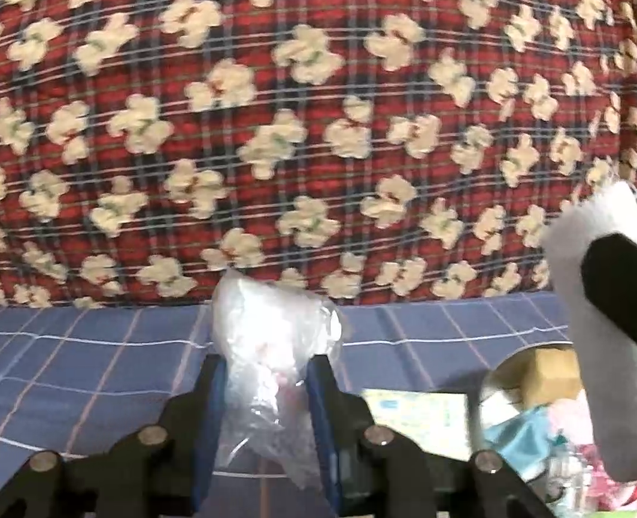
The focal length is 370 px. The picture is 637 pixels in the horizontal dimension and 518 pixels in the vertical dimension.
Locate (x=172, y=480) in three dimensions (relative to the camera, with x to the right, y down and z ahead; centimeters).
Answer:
(-2.9, 4.6, 6.2)

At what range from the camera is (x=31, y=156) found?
346mm

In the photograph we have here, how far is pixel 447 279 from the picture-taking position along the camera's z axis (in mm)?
556

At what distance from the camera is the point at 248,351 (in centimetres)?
11.3

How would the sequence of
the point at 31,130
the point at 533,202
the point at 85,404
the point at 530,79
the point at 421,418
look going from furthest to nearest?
the point at 533,202 → the point at 530,79 → the point at 31,130 → the point at 85,404 → the point at 421,418

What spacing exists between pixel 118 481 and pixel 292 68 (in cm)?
41.5

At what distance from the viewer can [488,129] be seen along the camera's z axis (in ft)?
1.52

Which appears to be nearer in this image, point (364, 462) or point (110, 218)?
point (364, 462)

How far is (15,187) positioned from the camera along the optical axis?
355 millimetres

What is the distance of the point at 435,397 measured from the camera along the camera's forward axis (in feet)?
0.90

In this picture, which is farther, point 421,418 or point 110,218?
point 110,218

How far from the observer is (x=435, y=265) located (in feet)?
1.78

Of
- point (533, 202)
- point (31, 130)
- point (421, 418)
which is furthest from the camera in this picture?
point (533, 202)

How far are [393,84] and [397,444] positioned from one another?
0.43 m

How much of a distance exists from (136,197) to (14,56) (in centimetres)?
26.9

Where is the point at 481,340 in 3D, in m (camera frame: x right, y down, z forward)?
(0.225, 0.107, 0.456)

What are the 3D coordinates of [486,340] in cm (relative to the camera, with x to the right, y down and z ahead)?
(23.4, 10.7, 45.8)

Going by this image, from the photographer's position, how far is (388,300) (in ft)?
1.81

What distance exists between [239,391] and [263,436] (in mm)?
23

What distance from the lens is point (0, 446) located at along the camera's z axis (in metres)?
0.21

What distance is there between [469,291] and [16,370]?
668 mm

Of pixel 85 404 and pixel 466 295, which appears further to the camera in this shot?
pixel 466 295

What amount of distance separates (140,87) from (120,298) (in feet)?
0.96
